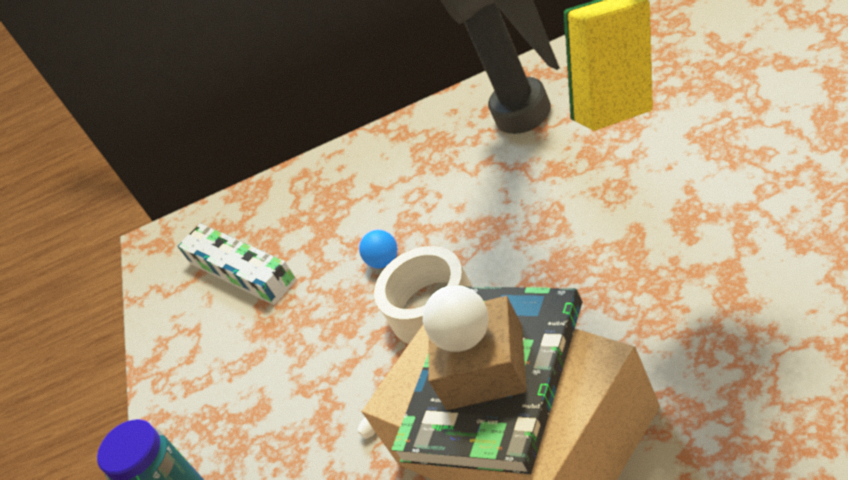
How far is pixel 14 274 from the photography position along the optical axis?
10.100 feet

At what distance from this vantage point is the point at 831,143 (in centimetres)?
133.4

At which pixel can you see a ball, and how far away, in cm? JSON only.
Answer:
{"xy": [455, 318], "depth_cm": 107.0}

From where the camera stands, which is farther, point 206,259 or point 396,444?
point 206,259

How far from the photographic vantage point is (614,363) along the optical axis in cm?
112.4

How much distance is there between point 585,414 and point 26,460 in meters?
1.827

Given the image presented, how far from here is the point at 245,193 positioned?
1649 millimetres

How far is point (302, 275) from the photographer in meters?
1.502

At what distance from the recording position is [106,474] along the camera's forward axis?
119.8cm

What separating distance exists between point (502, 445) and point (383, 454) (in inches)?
8.84

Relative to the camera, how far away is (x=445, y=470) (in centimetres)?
118.8

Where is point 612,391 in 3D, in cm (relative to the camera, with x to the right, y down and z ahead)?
(16.5, 13.3, 111.4)

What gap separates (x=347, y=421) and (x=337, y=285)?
0.200 meters

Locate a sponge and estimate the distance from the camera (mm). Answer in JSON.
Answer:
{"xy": [608, 61], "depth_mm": 1099}

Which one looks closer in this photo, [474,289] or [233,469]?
[474,289]

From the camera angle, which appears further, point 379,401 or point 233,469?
point 233,469

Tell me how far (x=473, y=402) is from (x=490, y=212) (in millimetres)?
377

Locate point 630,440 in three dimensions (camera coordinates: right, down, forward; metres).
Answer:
(0.189, 0.183, 1.160)

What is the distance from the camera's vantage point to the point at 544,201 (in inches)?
56.47
